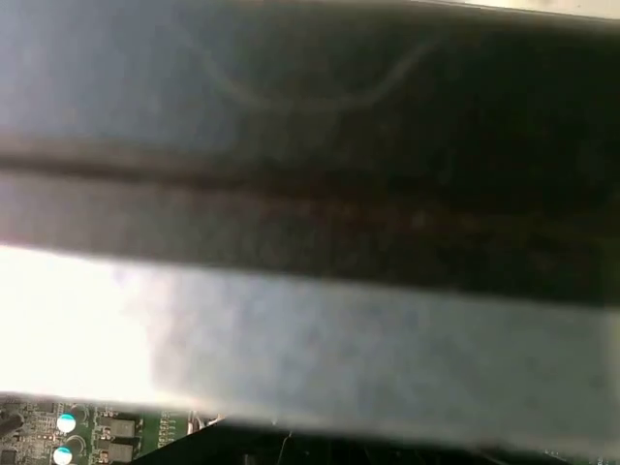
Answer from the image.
1. From this vantage point, how far off is pixel column 21, row 450, in cm?
16.9
2. Depth to pixel column 76, row 427, please. Report lengths in cm.
16.7
3. How much distance separates the camera from pixel column 22, row 432, in cm?
16.9
4. How far does the camera sit from pixel column 23, row 412, in cm?
16.9
